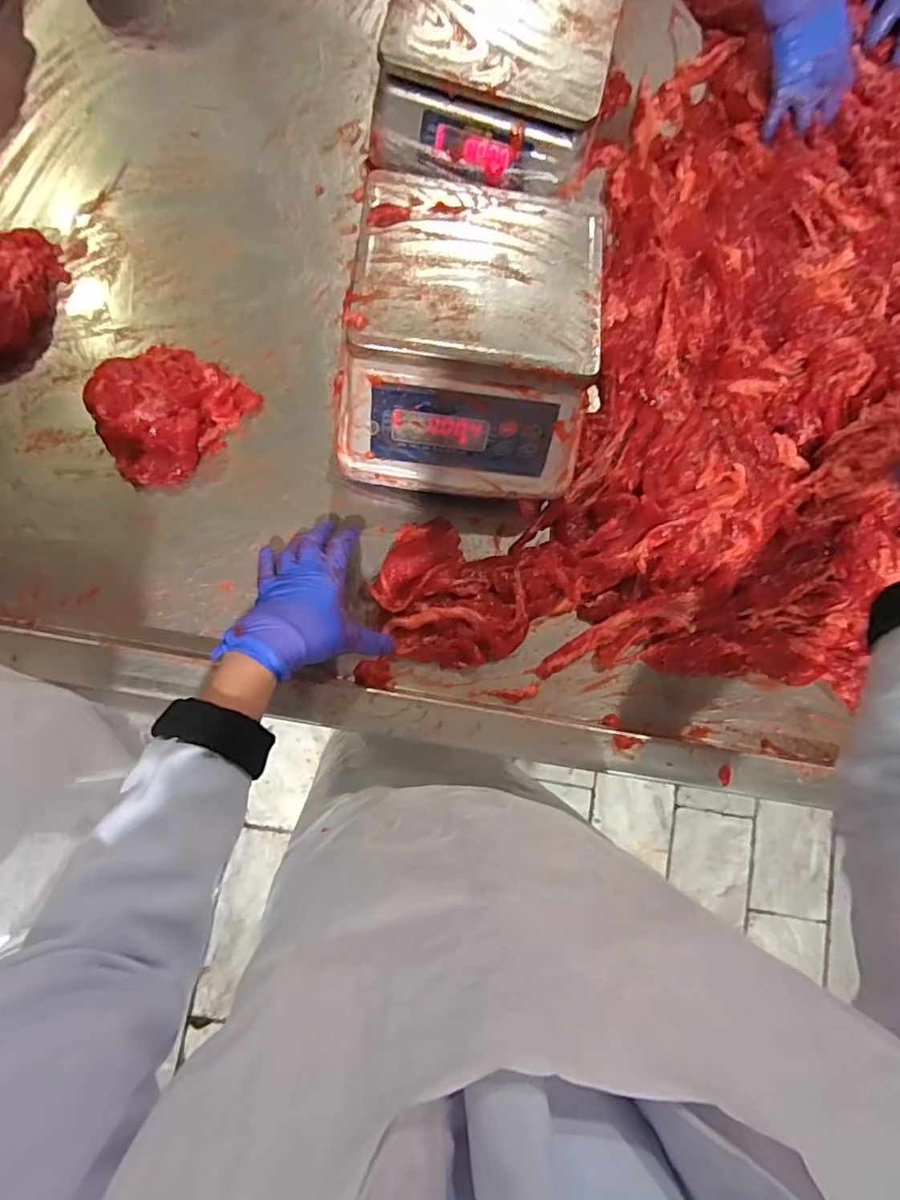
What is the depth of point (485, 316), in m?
0.470
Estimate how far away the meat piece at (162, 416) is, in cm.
56.6
